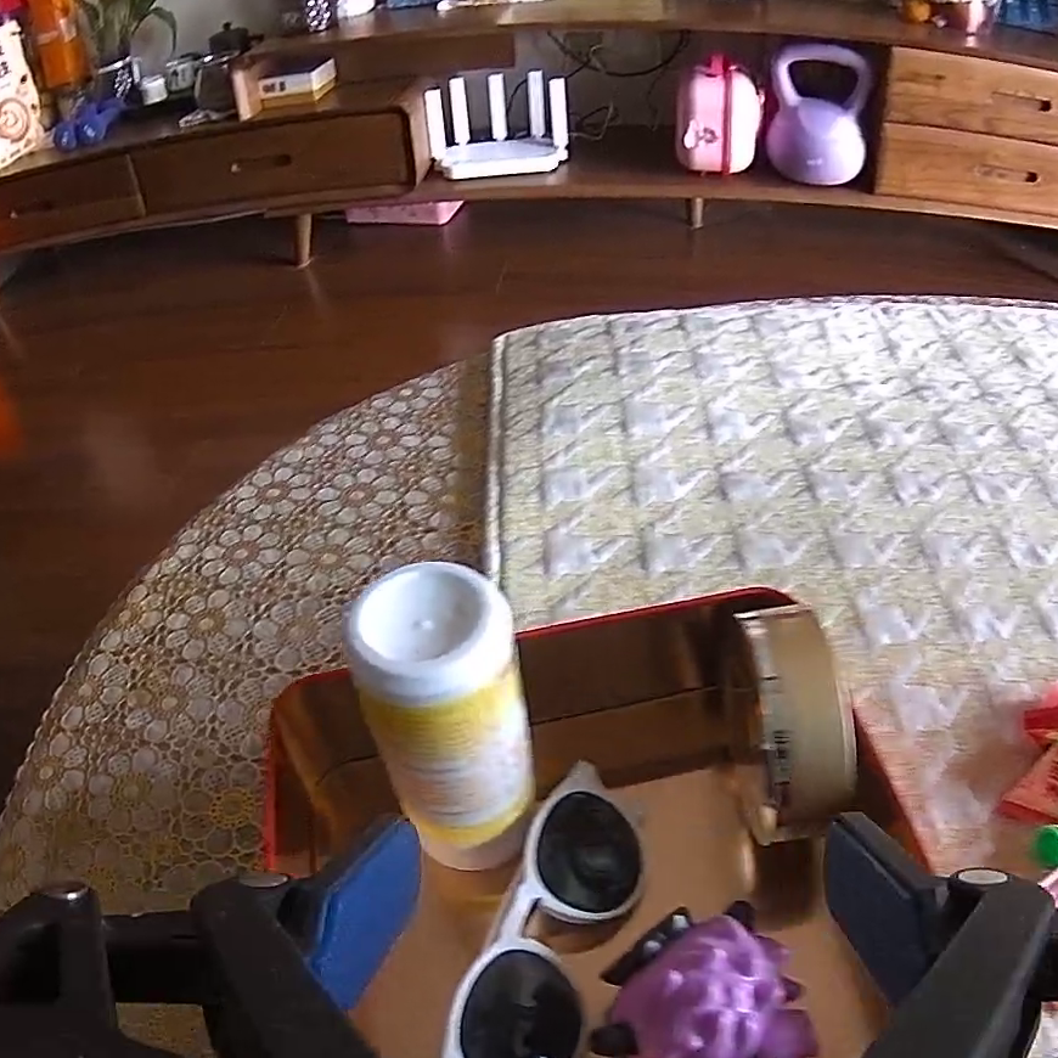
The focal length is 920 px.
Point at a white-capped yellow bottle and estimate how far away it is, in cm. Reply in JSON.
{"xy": [440, 704], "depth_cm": 22.8}
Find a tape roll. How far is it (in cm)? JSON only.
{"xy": [793, 729], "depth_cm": 25.2}
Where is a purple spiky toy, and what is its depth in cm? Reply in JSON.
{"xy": [714, 1002], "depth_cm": 22.1}
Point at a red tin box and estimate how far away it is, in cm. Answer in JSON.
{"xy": [881, 777], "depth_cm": 25.8}
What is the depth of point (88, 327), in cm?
157.1
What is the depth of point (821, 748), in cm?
25.2
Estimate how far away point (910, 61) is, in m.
1.283
